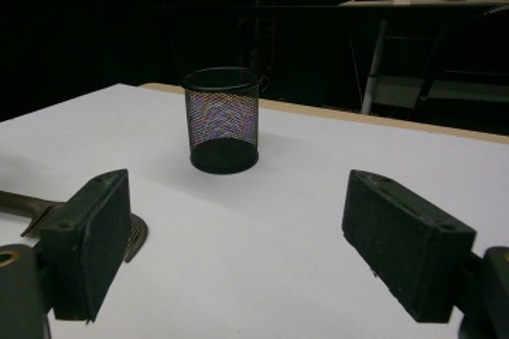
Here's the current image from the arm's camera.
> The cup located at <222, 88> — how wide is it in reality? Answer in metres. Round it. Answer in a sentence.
The physical width of the cup located at <222, 88> comes out to 0.08 metres.
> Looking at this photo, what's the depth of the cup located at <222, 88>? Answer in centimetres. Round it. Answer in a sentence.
The camera sees the cup located at <222, 88> at a depth of 29 centimetres.
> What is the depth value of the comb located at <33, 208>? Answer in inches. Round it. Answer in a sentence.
The distance between the lens and the comb located at <33, 208> is 11 inches.
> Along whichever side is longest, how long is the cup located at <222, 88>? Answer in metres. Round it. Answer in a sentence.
End to end, the cup located at <222, 88> spans about 0.12 metres.
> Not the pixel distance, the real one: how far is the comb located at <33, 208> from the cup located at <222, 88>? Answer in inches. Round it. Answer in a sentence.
The Euclidean distance from the comb located at <33, 208> to the cup located at <222, 88> measures 8 inches.
